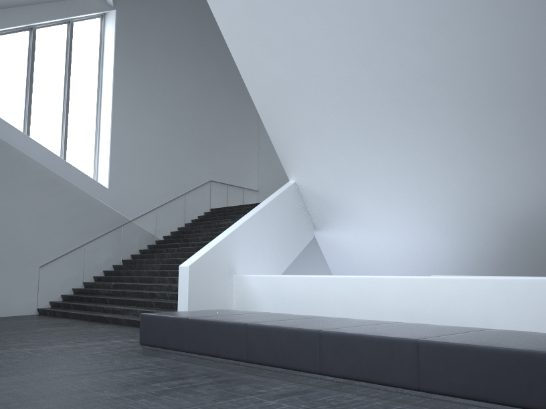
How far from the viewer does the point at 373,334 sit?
562 centimetres

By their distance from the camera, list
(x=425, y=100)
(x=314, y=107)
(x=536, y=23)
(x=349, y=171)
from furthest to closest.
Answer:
(x=349, y=171) → (x=314, y=107) → (x=425, y=100) → (x=536, y=23)

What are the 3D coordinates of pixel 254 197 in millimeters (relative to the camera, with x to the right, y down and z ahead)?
(-792, -307, 25752)

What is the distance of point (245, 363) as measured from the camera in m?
6.80

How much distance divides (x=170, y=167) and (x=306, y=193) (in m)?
6.29

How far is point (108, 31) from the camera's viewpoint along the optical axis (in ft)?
63.5

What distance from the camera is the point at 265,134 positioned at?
25.9 m

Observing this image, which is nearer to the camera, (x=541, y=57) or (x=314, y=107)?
(x=541, y=57)

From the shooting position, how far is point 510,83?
9.34m

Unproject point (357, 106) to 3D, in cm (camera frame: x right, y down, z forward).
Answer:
(177, -205, 1233)

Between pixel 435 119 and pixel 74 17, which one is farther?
pixel 74 17

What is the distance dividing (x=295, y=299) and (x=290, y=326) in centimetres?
517

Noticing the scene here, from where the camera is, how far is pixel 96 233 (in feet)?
59.4

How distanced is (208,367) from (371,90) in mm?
6671

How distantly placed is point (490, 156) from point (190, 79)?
553 inches

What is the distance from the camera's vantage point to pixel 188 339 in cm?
761

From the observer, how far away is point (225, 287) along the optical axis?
1274cm

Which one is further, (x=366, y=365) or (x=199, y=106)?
(x=199, y=106)

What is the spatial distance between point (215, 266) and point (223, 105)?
42.5 feet

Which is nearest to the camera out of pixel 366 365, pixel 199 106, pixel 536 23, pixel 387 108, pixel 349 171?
pixel 366 365

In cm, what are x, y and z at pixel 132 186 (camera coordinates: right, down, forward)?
(-459, -58, 1951)

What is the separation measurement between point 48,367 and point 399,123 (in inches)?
309

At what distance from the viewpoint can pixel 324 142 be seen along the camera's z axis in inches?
560
